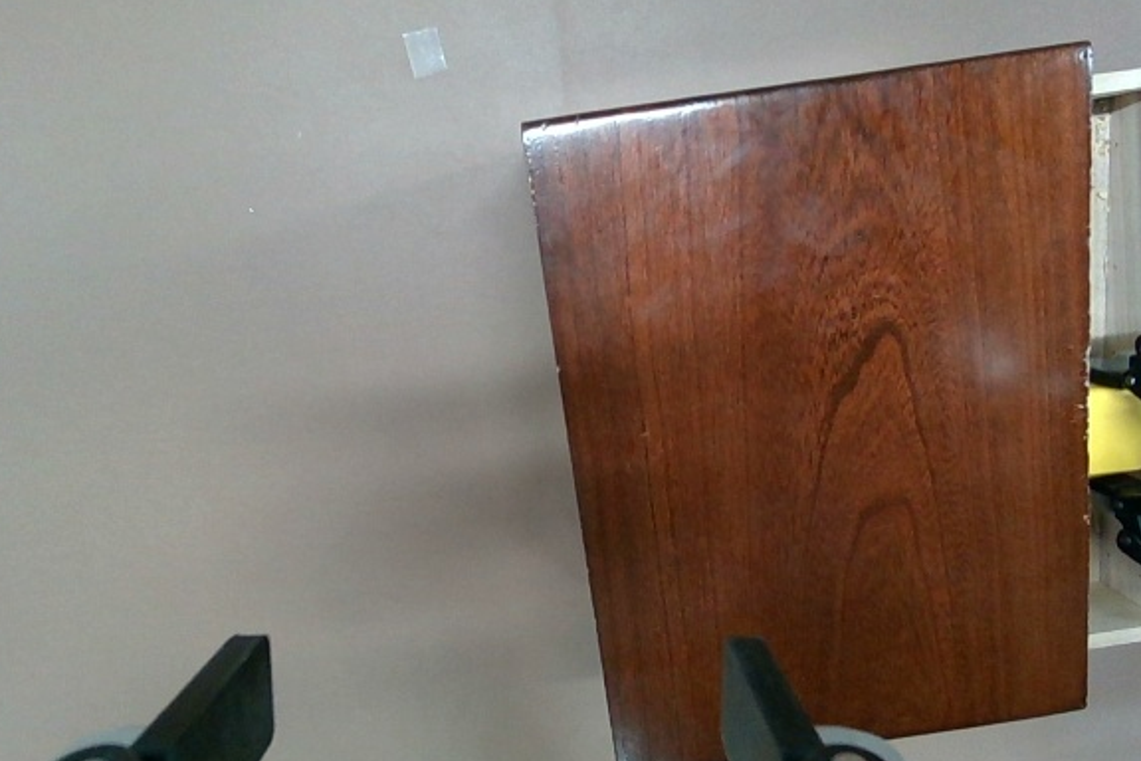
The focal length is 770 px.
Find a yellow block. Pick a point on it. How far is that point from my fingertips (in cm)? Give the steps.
Where the fingertips would meet: pixel (498, 655), depth ≈ 16.4 cm
Yellow block: pixel (1120, 417), depth ≈ 43.2 cm
Ahead = object depth - fingertip depth = 43.2 - 16.4 = 26.8 cm
Right of the fingertips ≈ 33.6 cm
Down from the fingertips ≈ -3.3 cm
Total distance = √(ahead² + right² + down²) = √(26.8² + 33.6² + (-3.3)²) = 43.1 cm
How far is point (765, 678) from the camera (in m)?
0.130
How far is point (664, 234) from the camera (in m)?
0.350
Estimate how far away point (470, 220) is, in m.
0.554
